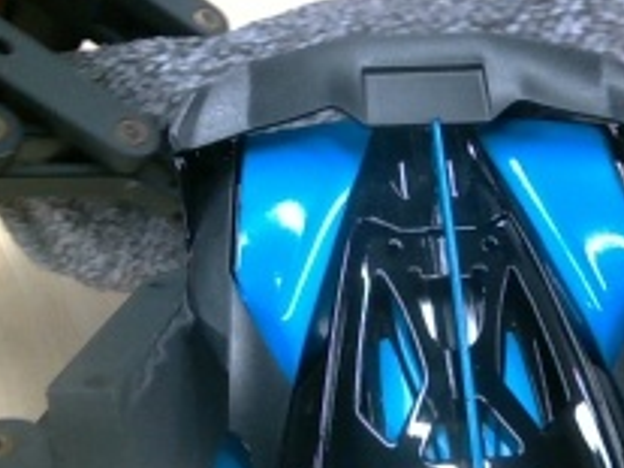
> Quick one: the surface at [43, 98] nearer the lens than the surface at [330, 412]? True or false?
false
> Quick one: the surface at [321, 200] nearer the lens than the surface at [64, 218]? True or false?
true
> Find the distance between the surface at [396, 345] and the camera. Measure in metres. Number only.
0.073
> Estimate depth: the surface at [550, 221]. Measure in metres. Number only.
0.074
> Would you say the surface at [393, 61] sits under 0.2 m away from the camera? True or false?
true
> Please compute the straight-line distance between the surface at [330, 412] and the surface at [321, 200]. Measure in metres. Number only.
0.024
> I need the actual distance from the surface at [550, 221] to the surface at [396, 345], not the on-screen one. Measure in metres. Number only.
0.023
